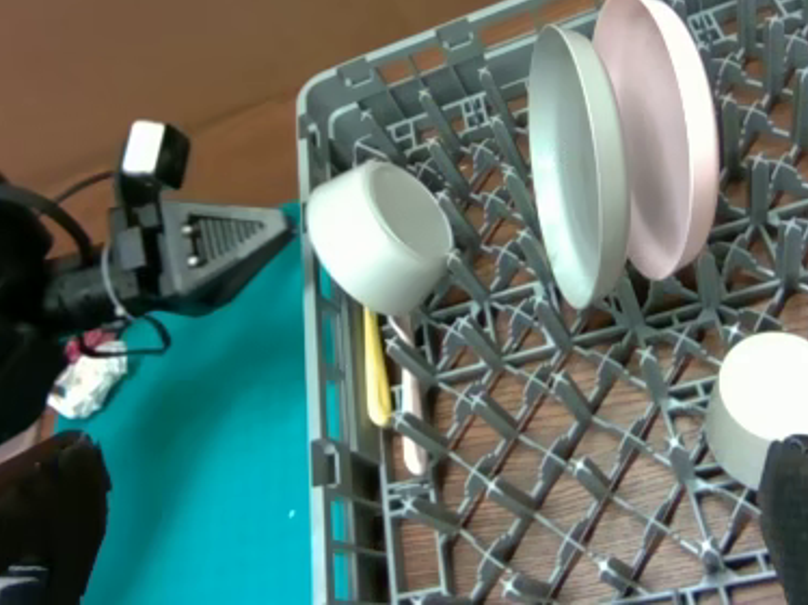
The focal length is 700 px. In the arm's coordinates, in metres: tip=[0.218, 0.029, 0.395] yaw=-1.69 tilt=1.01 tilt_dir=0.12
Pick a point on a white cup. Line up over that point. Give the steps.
White cup: at (379, 227)
Where the gripper would land: (666, 594)
Gap right in the picture ≈ -0.131 m
Gap up in the picture ≈ 0.198 m
Picture right, in the arm's axes = (cos(yaw), sin(yaw)) = (cos(-1.69), sin(-1.69)) = (-0.119, -0.993)
Picture up, in the arm's axes = (-sin(yaw), cos(yaw)) = (0.993, -0.119)
Move = gap right · picture right + gap up · picture up = -0.131 · (-0.119, -0.993) + 0.198 · (0.993, -0.119) = (0.212, 0.107) m
Target = tip + move = (0.218, 0.029) + (0.212, 0.107) = (0.430, 0.136) m
Length of the move = √(0.212² + 0.107²) = 0.237 m
Already lined up (within 0.02 m)? 0.237 ≥ 0.02, so no
